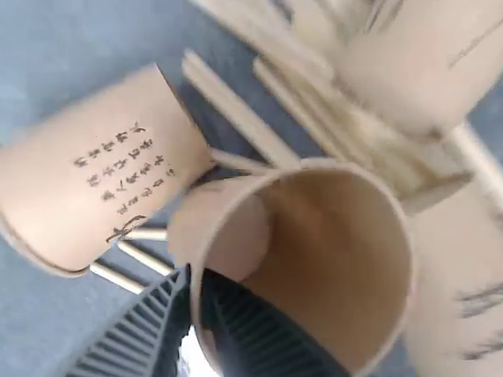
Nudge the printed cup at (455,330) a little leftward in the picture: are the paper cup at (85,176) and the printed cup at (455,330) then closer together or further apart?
closer together
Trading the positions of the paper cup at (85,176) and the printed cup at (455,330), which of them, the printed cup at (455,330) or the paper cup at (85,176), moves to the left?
the printed cup
